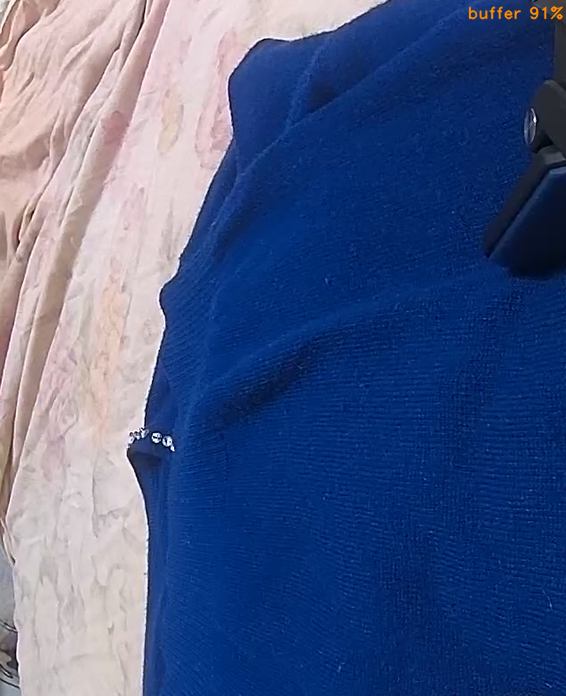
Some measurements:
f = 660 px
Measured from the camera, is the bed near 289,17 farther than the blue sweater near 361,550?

yep

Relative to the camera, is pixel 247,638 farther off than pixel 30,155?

nope

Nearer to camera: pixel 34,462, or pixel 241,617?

pixel 241,617

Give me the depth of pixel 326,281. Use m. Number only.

0.193

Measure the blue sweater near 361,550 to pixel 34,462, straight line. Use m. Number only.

0.479

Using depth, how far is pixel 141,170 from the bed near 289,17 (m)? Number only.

0.170

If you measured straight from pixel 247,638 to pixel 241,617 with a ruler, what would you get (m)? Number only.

0.007

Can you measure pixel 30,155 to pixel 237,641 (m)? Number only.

0.582

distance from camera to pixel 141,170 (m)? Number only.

0.413

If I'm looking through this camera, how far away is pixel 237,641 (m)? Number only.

0.200

